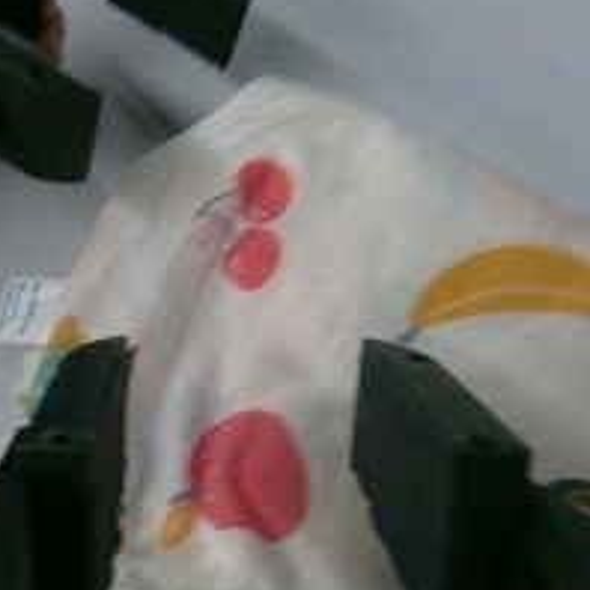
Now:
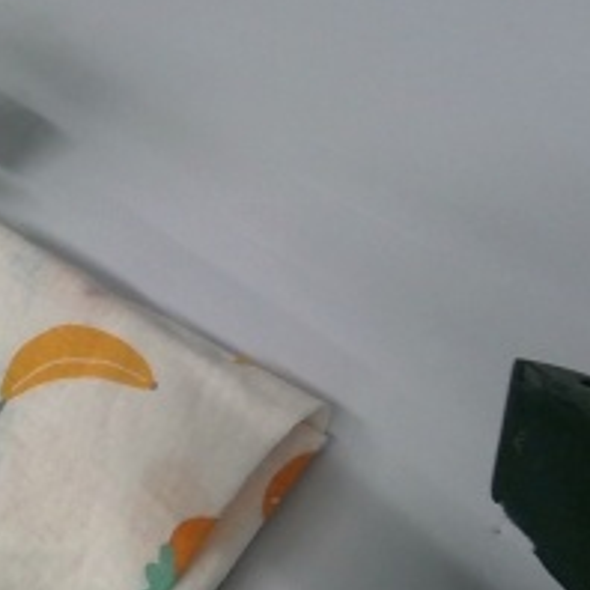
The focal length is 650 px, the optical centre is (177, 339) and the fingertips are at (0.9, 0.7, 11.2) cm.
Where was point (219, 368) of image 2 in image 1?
out of view
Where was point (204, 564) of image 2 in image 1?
out of view
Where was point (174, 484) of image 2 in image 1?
out of view
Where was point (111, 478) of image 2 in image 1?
out of view
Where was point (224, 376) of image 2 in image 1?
out of view
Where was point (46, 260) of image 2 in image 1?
[469, 161]
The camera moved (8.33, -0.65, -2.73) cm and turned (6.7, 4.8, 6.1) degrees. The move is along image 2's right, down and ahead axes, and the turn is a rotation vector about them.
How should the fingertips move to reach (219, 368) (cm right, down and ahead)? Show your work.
In image 1: out of view, so can't triangulate
Estimated depth ≈ 14.7 cm
Right of the camera = (x - centre x) × depth / focal length = (219 - 177) × 14.7 / 650 = 0.9 cm
Down from the camera = (y - centre y) × depth / focal length = (368 - 339) × 14.7 / 650 = 0.7 cm
Offset = (right, down, depth) - fingertips = (0.9, 0.7, 14.7) - (0.9, 0.7, 11.2) = (0.0, 0.0, 3.5) cm
If I closed now, would that point be between the fingertips? no
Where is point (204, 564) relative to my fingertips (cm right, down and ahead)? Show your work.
In image 1: out of view, so can't triangulate
Estimated depth ≈ 13.4 cm
Right of the camera = (x - centre x) × depth / focal length = (204 - 177) × 13.4 / 650 = 0.6 cm
Down from the camera = (y - centre y) × depth / focal length = (564 - 339) × 13.4 / 650 = 4.6 cm
Offset = (right, down, depth) - fingertips = (0.6, 4.6, 13.4) - (0.9, 0.7, 11.2) = (-0.3, 3.9, 2.2) cm
If I closed now, would that point be between the fingertips? no
